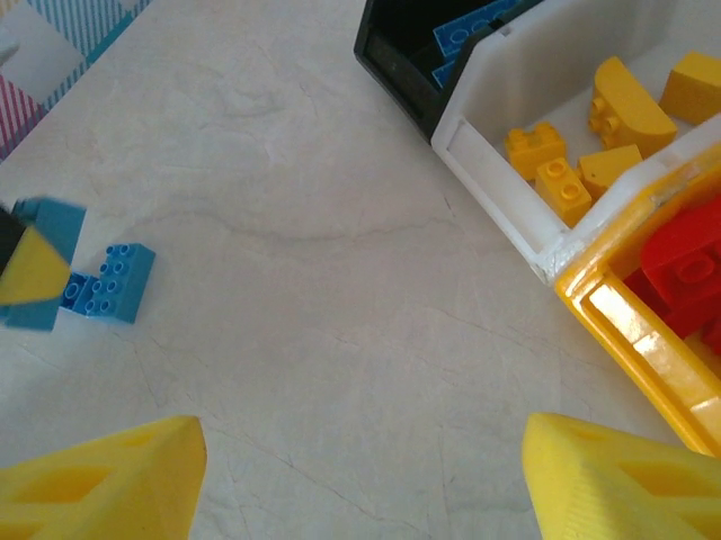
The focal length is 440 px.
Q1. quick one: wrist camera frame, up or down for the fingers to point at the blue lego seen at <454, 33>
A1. up

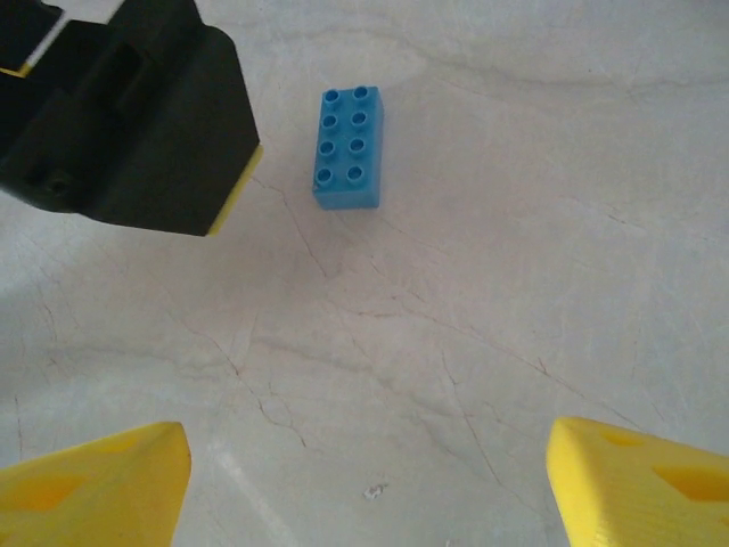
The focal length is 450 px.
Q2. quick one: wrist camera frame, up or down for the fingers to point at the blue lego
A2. up

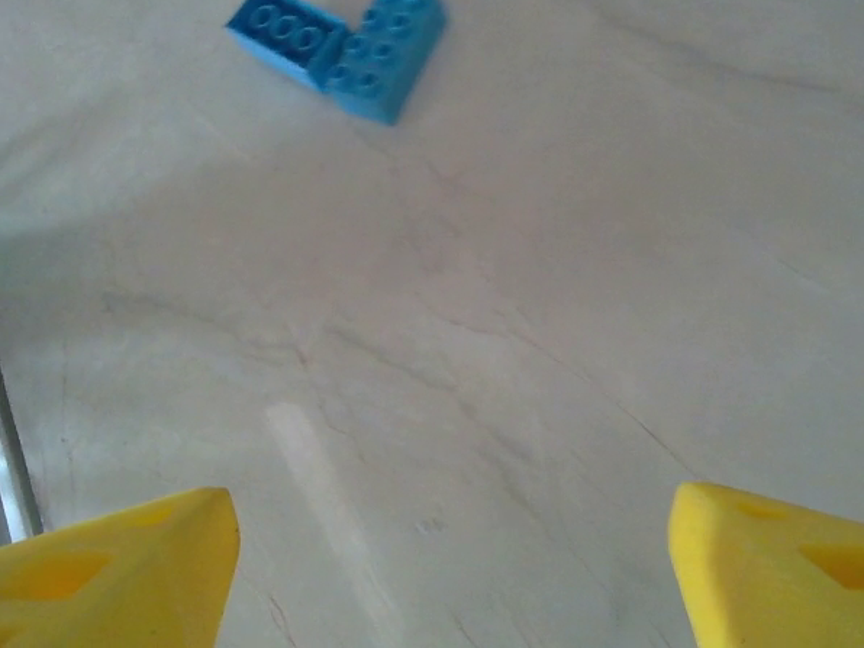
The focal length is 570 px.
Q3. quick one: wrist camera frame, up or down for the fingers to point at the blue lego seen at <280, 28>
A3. up

